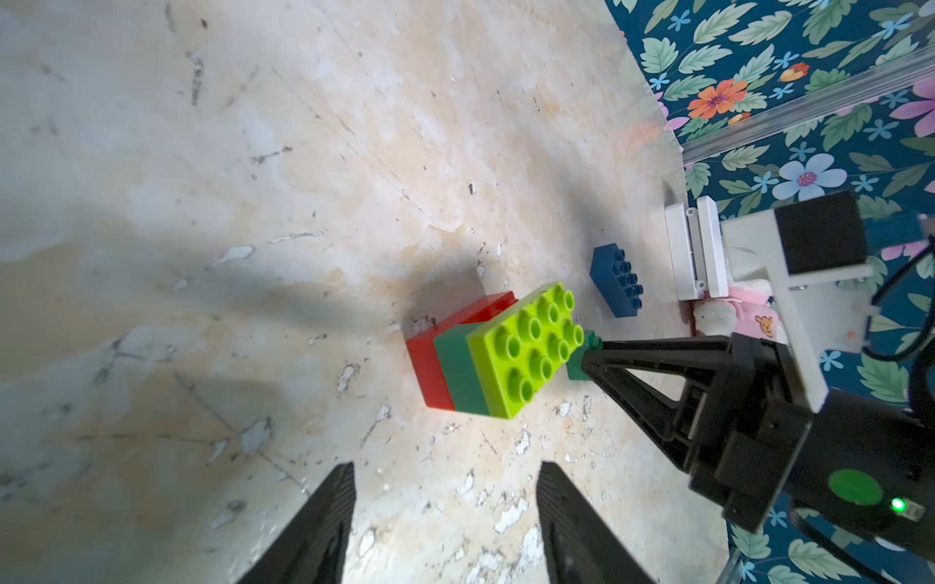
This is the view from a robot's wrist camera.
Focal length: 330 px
please estimate depth for the lime-green brick @ (525, 349)
(A) 12.8 cm
(B) 24.4 cm
(C) 3.5 cm
(D) 6.8 cm
(A)
Up or down, and how much, to bring the fingers in line with the lime-green brick @ (525, 349) in the wrist camera picture?
up by 1.2 cm
my fingertips and the loose blue brick @ (617, 278): how far apart?
(A) 9.8 cm
(B) 39.5 cm
(C) 15.6 cm
(D) 24.8 cm
(D)
Tell me the sideways offset of the lime-green brick @ (525, 349) relative to the end effector.
(A) right by 3.0 cm
(B) left by 3.0 cm
(A)
